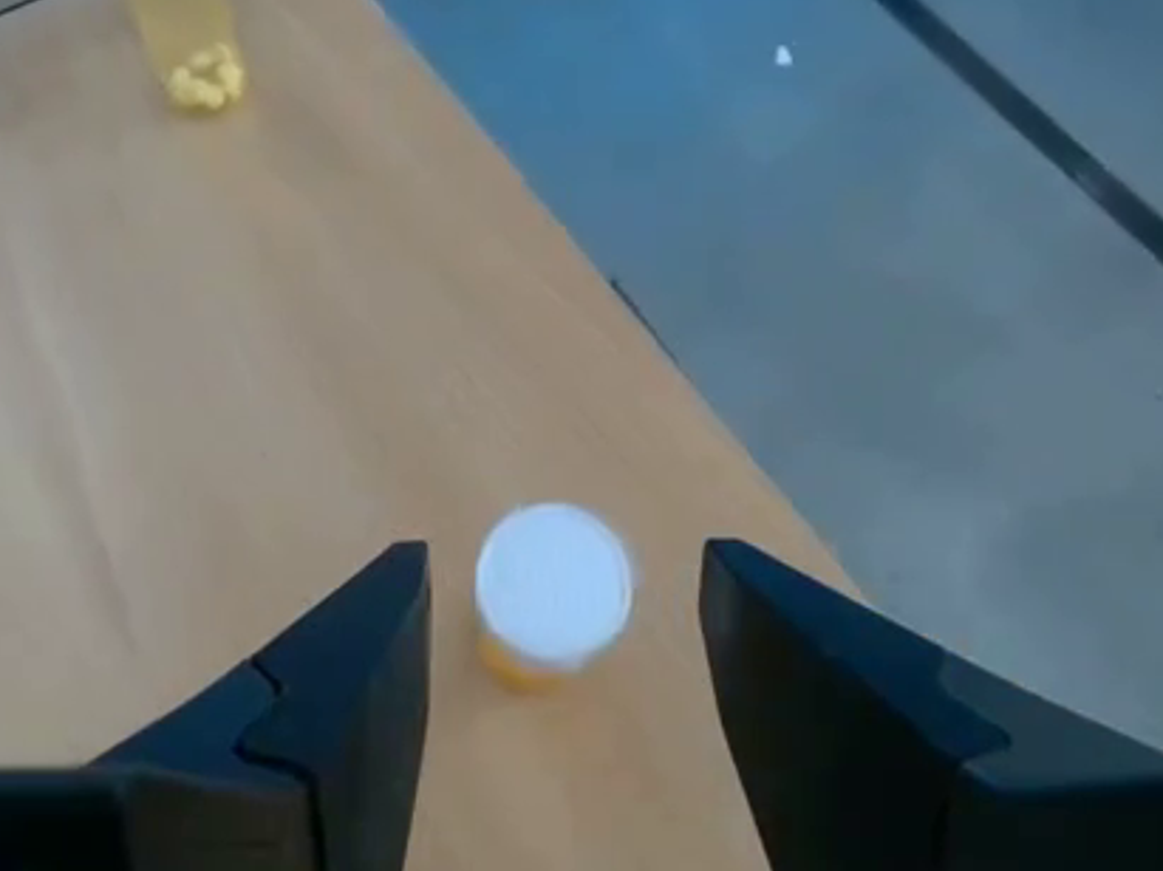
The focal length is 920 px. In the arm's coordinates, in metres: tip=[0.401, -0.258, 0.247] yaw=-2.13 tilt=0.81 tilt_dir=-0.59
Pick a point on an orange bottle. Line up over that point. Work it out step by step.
Orange bottle: at (550, 603)
Spot straight below the gripper: (551, 647)
Gap right in the picture ≈ 0.000 m
Gap up in the picture ≈ 0.007 m
Picture right, in the arm's axes = (cos(yaw), sin(yaw)) = (cos(-2.13), sin(-2.13)) = (-0.531, -0.848)
Picture up, in the arm's axes = (-sin(yaw), cos(yaw)) = (0.848, -0.531)
Move = gap right · picture right + gap up · picture up = 0.000 · (-0.531, -0.848) + 0.007 · (0.848, -0.531) = (0.006, -0.004) m
New position = tip + move = (0.401, -0.258) + (0.006, -0.004) = (0.407, -0.262) m
Length of the move = √(0.006² + (-0.004)²) = 0.007 m
Already lined up (within 0.02 m)? 0.007 < 0.02, so yes
